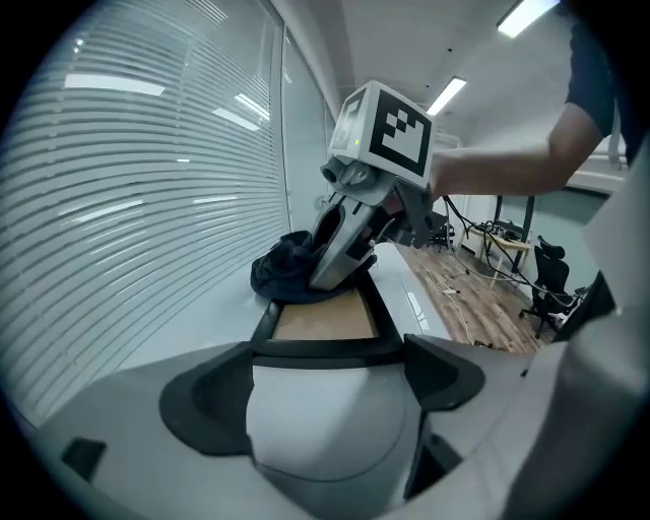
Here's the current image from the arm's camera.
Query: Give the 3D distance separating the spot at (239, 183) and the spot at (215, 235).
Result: 20 cm
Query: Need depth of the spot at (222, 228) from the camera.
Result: Looks like 39 cm.
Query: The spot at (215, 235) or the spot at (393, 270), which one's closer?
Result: The closer one is the spot at (393, 270).
